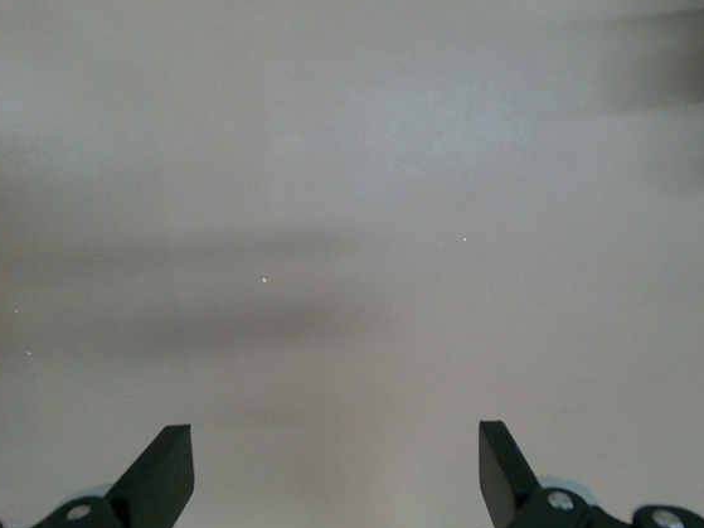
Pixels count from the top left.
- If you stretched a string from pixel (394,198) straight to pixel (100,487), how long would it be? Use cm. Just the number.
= 54.3
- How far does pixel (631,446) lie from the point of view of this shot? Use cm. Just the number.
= 62.0
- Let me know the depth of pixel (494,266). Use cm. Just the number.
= 58.2
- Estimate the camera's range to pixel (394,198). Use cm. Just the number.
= 57.2
